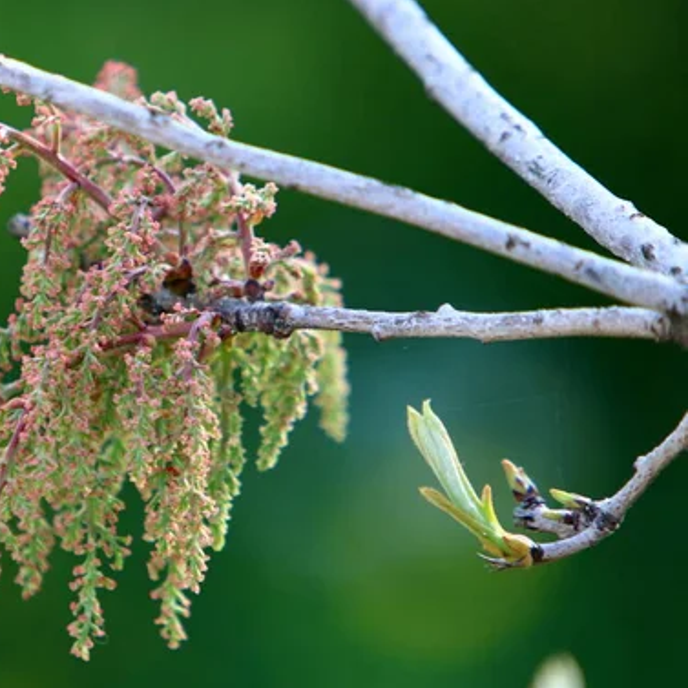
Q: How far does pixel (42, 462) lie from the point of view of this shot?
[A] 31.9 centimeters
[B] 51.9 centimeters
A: [A] 31.9 centimeters
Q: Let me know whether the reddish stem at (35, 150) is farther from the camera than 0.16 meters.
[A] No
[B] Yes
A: [B] Yes
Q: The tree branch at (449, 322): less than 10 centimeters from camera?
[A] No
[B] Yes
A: [A] No
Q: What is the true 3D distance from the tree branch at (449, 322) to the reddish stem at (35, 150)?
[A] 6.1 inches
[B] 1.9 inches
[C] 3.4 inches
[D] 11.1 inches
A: [C] 3.4 inches
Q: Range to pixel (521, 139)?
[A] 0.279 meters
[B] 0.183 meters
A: [A] 0.279 meters
